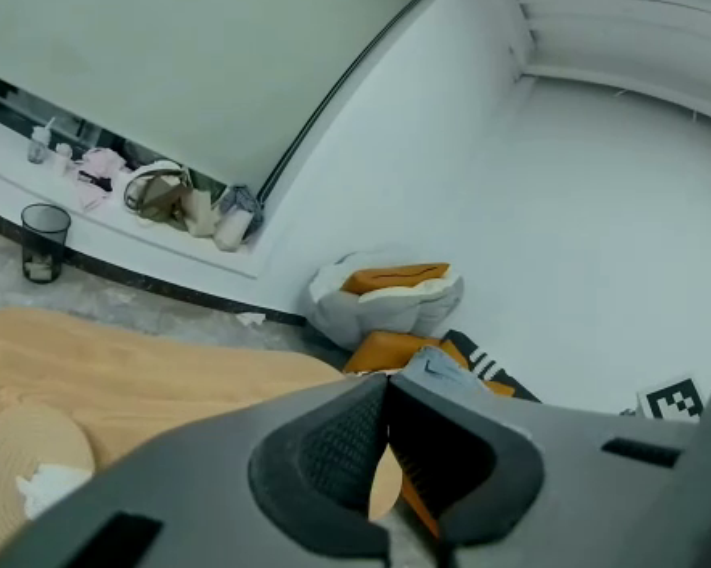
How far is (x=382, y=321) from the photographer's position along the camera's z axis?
3.345 feet

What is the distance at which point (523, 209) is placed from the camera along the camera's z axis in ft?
4.07

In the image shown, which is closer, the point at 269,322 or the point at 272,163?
the point at 272,163

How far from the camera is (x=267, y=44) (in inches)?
33.54

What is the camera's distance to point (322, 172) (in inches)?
46.18

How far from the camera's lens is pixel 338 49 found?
3.270ft

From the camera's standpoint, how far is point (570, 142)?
105.5 centimetres

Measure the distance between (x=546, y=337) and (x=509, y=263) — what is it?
471 millimetres

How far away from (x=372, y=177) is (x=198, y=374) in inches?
48.83

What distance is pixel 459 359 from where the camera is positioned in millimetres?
1222

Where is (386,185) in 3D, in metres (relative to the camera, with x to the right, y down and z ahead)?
(0.184, -0.593, 1.382)

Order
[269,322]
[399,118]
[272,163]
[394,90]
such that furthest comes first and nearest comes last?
[269,322], [272,163], [399,118], [394,90]

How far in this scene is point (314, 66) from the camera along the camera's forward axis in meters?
1.02

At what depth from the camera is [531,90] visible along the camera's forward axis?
1.27m

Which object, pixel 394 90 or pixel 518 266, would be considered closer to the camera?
pixel 394 90

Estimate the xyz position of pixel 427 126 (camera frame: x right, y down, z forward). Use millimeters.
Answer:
(425, -965, 1263)

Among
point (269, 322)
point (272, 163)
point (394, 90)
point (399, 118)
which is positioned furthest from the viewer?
point (269, 322)

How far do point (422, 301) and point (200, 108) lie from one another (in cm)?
140.2

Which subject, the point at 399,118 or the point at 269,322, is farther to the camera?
the point at 269,322

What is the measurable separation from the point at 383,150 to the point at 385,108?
23.2cm

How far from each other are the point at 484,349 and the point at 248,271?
1.38 metres

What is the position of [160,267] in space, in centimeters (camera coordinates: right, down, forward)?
(-96.2, -5.9, 104.5)

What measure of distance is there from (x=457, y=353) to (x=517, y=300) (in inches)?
17.75
